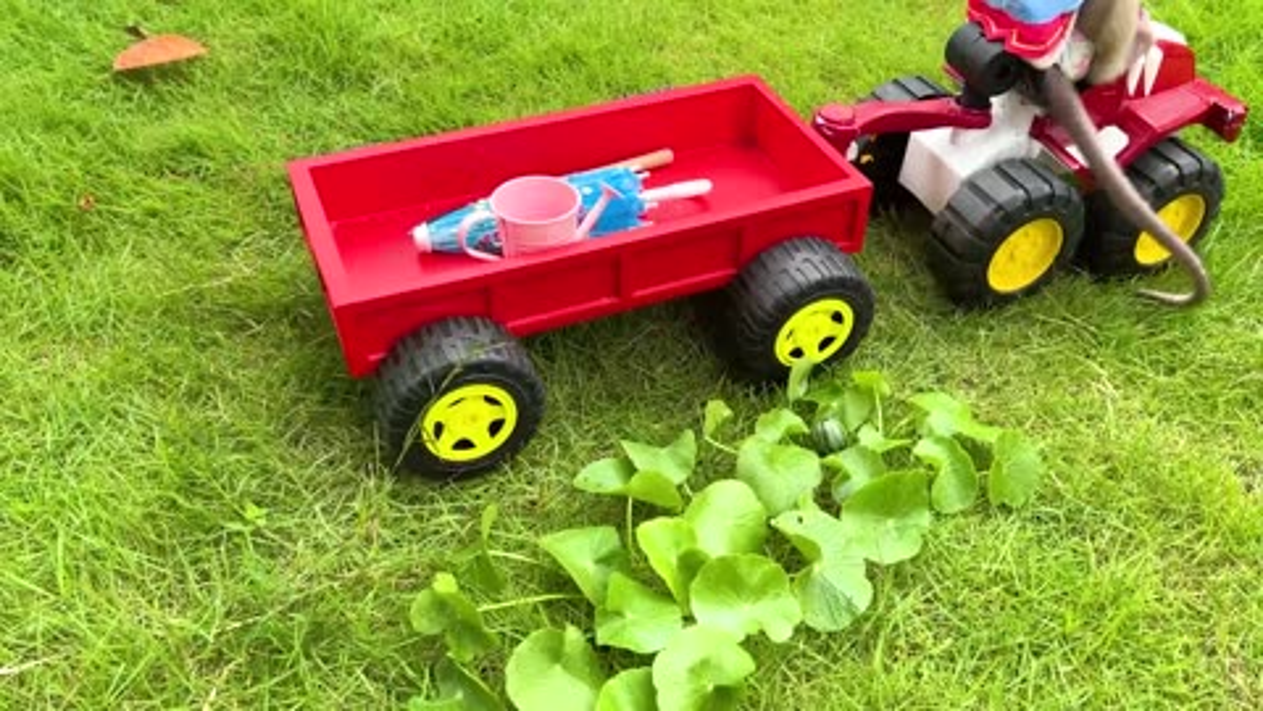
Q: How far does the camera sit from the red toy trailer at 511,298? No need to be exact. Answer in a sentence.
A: Relative to the camera, the red toy trailer at 511,298 sits at a depth of 139 centimetres.
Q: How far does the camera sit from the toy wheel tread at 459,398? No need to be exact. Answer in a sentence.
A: Relative to the camera, the toy wheel tread at 459,398 sits at a depth of 136 centimetres.
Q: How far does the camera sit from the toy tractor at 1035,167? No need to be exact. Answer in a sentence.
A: Relative to the camera, the toy tractor at 1035,167 sits at a depth of 152 centimetres.
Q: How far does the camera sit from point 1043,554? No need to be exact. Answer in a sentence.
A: Relative to the camera, point 1043,554 sits at a depth of 138 centimetres.
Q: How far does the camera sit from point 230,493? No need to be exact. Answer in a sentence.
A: Relative to the camera, point 230,493 sits at a depth of 139 centimetres.
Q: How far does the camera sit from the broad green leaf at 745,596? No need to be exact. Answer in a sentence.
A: Relative to the camera, the broad green leaf at 745,596 sits at a depth of 128 centimetres.
